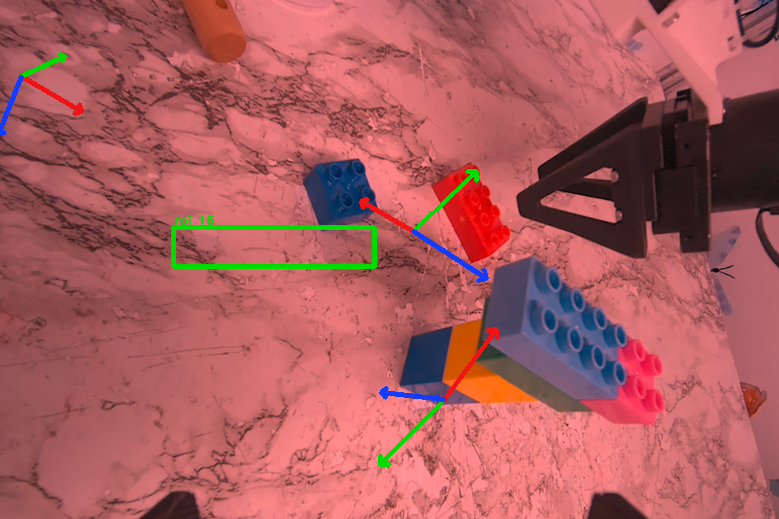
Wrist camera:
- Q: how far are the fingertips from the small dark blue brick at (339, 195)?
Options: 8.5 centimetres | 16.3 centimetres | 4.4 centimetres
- 16.3 centimetres
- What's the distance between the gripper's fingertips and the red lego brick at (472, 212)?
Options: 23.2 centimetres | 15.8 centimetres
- 23.2 centimetres
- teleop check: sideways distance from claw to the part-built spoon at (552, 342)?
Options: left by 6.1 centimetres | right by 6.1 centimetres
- right by 6.1 centimetres
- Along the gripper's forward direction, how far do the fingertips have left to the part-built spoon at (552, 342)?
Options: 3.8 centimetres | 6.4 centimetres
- 6.4 centimetres
